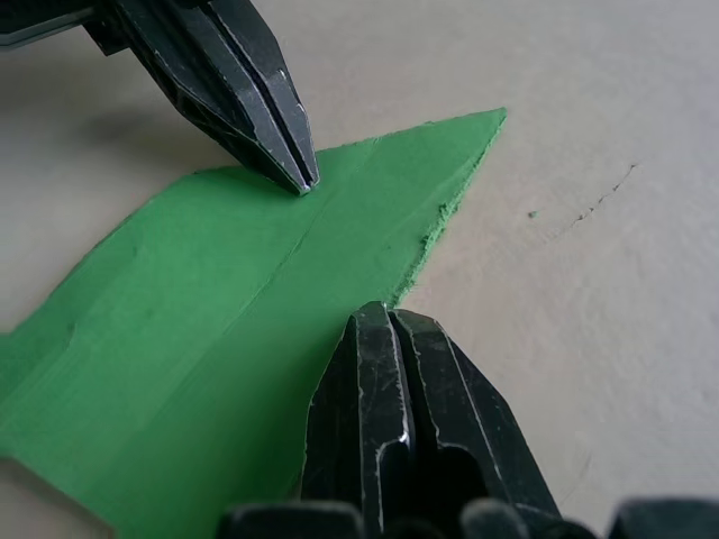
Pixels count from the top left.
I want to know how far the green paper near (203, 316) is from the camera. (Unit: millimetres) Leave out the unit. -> 109
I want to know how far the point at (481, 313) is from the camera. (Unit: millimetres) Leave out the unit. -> 106
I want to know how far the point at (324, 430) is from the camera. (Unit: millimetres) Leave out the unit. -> 61
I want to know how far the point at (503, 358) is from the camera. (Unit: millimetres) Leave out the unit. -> 100
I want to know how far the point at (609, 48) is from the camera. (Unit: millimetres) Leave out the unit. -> 156
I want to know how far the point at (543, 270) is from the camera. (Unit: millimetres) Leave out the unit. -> 111
